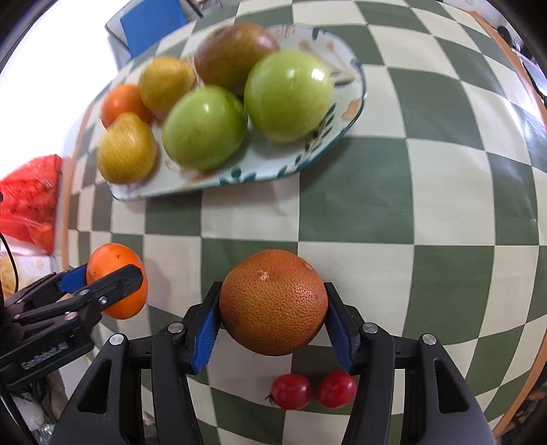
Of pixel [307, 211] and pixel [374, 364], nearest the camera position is pixel [374, 364].
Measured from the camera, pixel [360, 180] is 12.8 cm away.
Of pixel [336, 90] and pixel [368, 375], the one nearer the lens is pixel [368, 375].
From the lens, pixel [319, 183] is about 13.7 cm away.
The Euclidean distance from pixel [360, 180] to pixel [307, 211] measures 4.2 cm.
